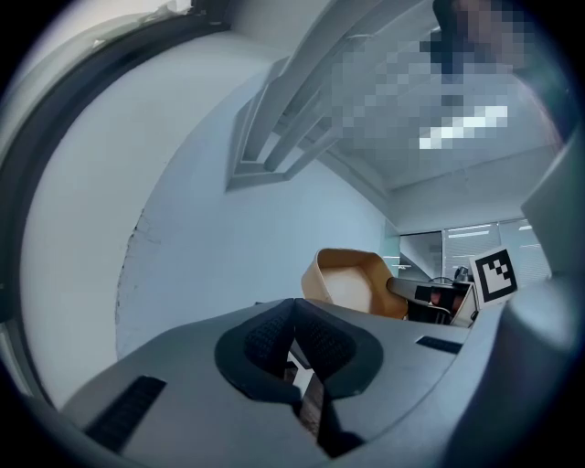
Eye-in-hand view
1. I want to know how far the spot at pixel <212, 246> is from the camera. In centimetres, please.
It's roughly 107.3 cm from the lens.
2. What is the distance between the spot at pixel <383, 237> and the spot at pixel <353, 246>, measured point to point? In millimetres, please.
roughly 1053 mm
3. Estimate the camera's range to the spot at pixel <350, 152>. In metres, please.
I'd estimate 2.412 m.
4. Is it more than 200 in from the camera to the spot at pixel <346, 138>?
No
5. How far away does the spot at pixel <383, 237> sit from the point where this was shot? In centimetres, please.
The camera is 245.2 cm from the spot at pixel <383, 237>.
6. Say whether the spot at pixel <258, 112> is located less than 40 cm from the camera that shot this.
No
